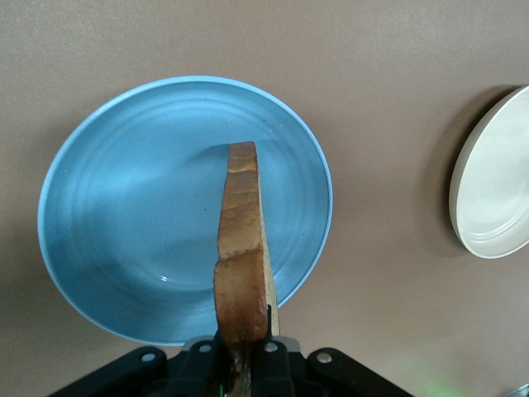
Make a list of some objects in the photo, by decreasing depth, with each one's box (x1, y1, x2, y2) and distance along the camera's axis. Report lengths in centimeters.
1. white bowl: [450, 86, 529, 259]; 36.4 cm
2. blue plate: [38, 76, 332, 345]; 22.0 cm

